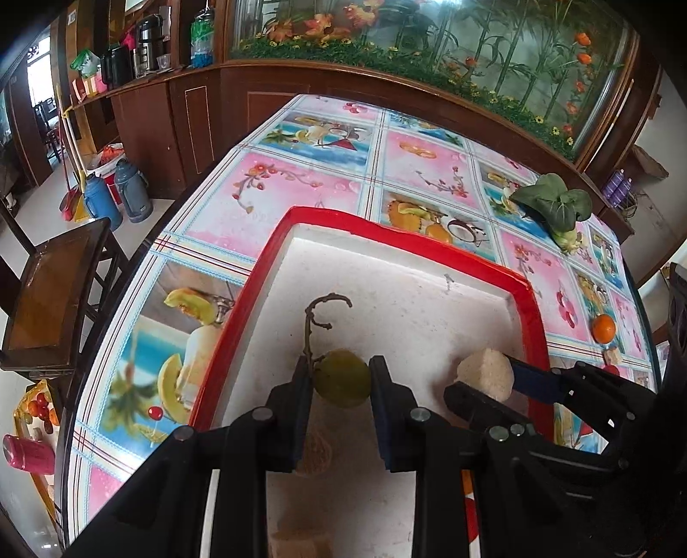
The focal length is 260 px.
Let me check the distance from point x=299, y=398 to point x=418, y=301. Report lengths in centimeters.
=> 11.9 cm
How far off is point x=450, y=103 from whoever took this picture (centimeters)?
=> 78.4 cm
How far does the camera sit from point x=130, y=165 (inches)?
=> 34.2 in
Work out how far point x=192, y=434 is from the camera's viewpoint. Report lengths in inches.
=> 2.5 in
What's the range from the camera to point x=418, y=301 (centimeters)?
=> 17.9 cm
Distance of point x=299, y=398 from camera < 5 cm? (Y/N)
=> N
